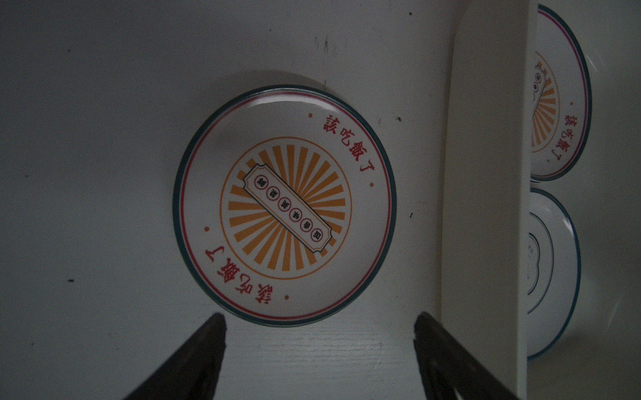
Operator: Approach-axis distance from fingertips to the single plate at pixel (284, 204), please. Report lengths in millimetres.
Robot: roughly 109 millimeters
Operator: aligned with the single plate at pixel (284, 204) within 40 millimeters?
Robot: yes
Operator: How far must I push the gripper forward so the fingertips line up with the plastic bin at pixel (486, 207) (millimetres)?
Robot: roughly 95 millimeters
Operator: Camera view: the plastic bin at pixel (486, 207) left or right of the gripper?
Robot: right
